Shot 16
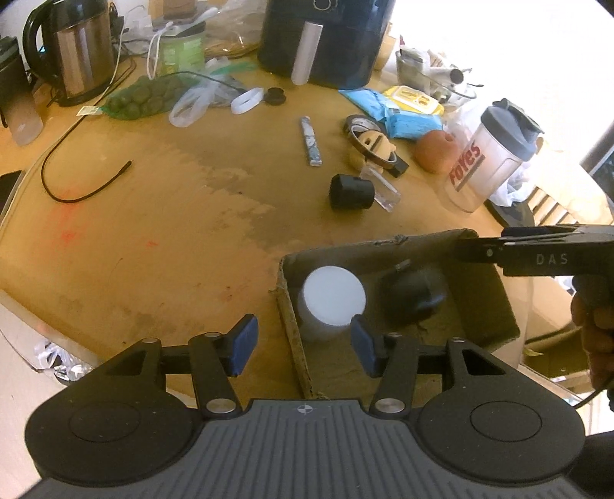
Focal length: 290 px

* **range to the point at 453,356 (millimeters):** 80
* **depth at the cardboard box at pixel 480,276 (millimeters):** 283
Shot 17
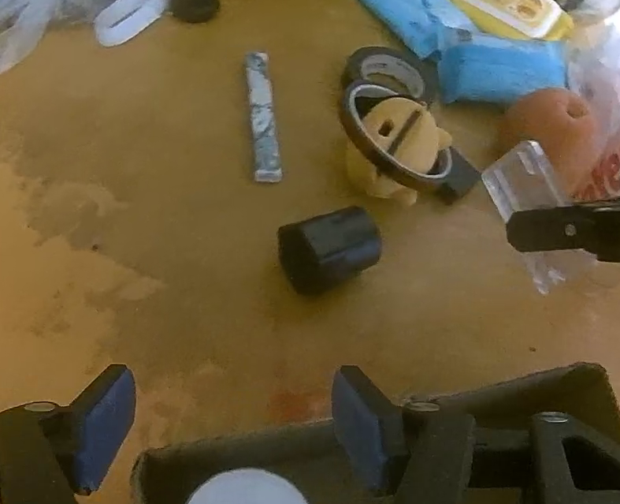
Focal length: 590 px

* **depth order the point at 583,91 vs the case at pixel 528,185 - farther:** point at 583,91
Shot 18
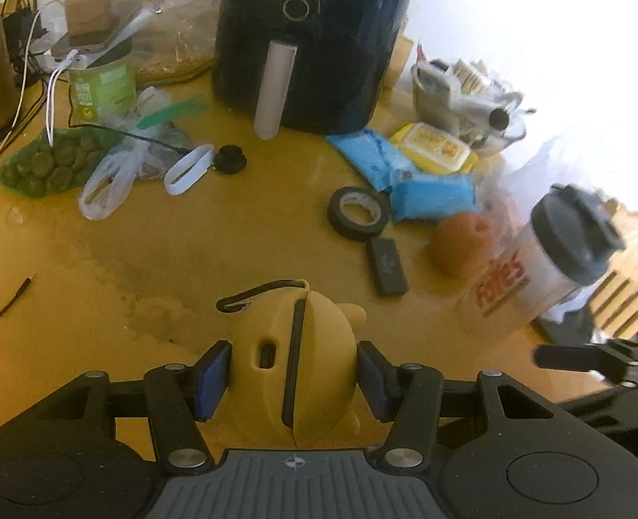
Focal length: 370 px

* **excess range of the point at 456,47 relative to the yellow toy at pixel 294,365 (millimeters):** 521
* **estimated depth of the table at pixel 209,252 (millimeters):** 366
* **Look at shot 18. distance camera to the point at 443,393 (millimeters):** 95
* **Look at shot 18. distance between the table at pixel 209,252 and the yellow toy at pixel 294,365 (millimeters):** 271
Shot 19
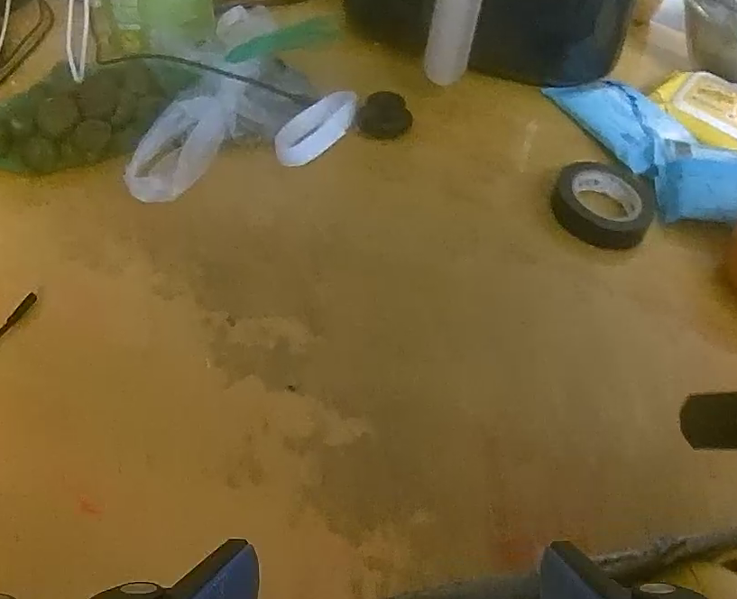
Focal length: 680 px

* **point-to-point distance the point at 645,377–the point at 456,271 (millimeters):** 130
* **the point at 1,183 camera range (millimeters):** 441
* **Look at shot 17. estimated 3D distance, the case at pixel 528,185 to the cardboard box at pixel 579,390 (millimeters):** 114
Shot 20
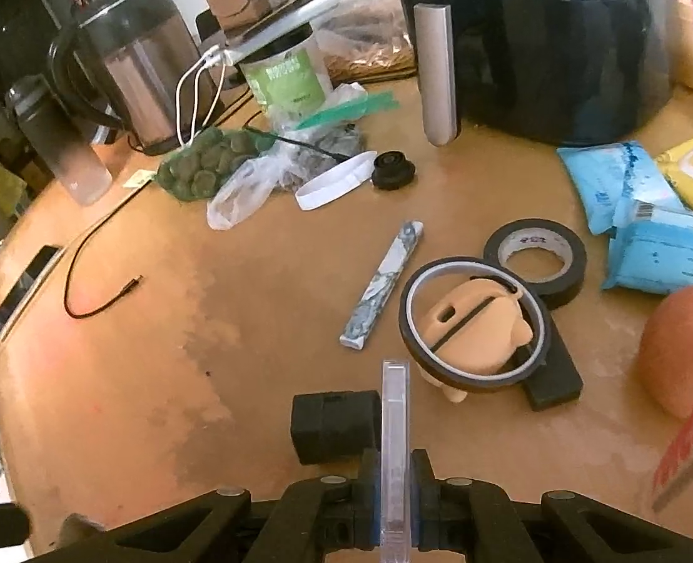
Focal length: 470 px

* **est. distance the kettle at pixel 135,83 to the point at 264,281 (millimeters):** 434
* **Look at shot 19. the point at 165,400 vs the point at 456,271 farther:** point at 456,271
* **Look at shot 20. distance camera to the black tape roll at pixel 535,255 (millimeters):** 321
